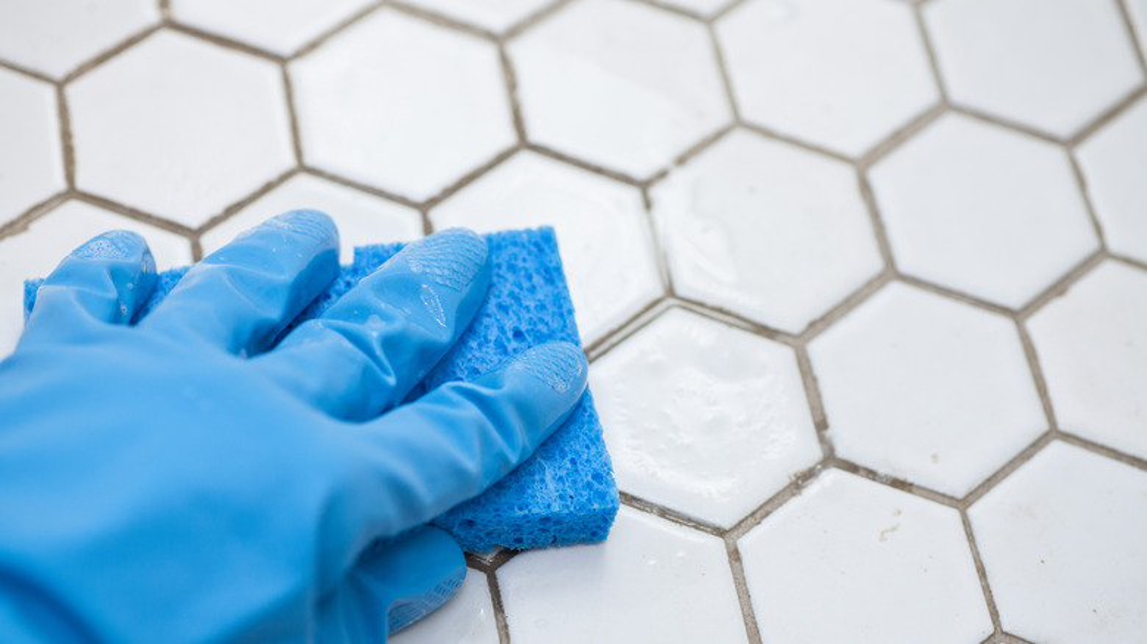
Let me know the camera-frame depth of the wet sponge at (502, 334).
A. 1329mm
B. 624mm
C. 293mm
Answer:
C.
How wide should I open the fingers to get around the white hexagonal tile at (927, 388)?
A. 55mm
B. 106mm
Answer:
A.
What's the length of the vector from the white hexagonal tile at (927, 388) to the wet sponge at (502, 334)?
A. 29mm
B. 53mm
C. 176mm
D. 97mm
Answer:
D.
